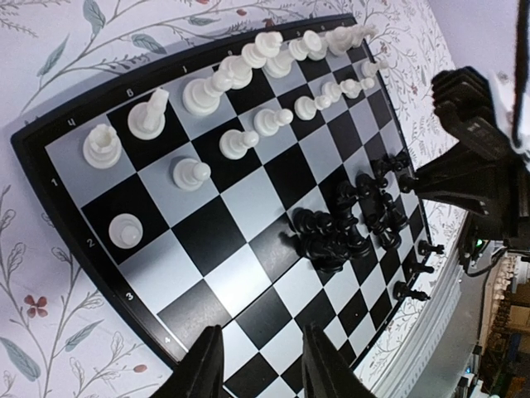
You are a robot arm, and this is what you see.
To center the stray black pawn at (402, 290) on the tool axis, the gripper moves 0.134 m right and 0.100 m down.
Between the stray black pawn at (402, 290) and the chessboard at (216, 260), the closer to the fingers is the chessboard.
